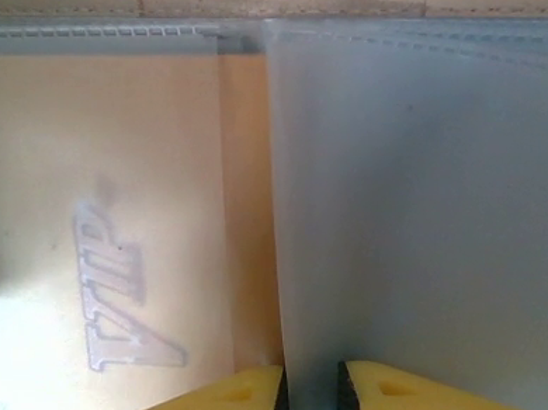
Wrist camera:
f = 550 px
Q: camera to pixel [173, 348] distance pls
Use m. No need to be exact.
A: About 0.09 m
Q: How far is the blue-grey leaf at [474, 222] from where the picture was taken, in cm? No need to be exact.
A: About 7 cm
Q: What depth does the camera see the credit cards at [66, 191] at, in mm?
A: About 86 mm
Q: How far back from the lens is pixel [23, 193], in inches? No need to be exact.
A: About 3 in
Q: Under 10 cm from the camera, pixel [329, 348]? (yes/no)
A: Yes
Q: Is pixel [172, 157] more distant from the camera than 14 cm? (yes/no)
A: No
